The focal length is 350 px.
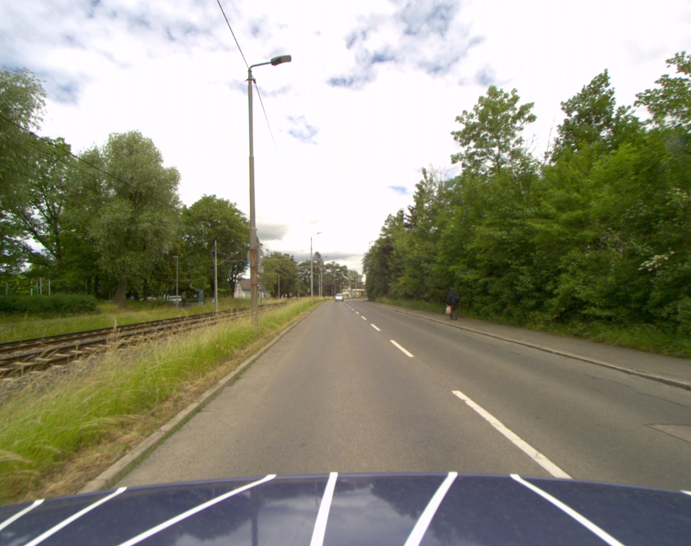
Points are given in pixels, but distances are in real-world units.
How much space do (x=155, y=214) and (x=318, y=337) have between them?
2784 cm

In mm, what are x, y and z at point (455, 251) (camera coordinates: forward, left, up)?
(25361, -7669, 1420)

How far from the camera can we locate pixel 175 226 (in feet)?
127

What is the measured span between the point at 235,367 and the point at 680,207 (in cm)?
1032

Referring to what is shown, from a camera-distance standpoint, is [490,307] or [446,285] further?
[446,285]

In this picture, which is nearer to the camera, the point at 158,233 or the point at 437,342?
the point at 437,342

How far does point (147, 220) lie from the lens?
33540mm

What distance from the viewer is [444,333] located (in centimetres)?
1426

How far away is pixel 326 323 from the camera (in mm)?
18670

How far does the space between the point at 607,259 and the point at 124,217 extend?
36809 mm

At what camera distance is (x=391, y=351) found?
9.77 meters

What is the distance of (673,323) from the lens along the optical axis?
808cm

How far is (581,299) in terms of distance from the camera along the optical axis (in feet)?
35.1

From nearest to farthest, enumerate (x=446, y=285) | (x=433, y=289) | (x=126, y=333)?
1. (x=126, y=333)
2. (x=446, y=285)
3. (x=433, y=289)

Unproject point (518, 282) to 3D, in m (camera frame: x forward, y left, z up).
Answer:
(14.09, -6.72, -0.41)

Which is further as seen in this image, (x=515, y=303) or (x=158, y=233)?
(x=158, y=233)

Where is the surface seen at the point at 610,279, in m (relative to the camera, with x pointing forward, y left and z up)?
(10.78, -7.85, -0.24)

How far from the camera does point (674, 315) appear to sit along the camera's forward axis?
812 centimetres

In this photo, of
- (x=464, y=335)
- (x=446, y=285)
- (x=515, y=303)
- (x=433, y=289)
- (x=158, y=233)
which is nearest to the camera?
(x=464, y=335)

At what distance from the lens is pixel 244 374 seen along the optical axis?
7006mm

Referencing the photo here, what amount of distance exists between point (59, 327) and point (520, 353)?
22.8 metres

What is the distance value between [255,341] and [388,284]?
41.8 meters

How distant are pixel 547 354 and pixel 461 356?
2220 millimetres
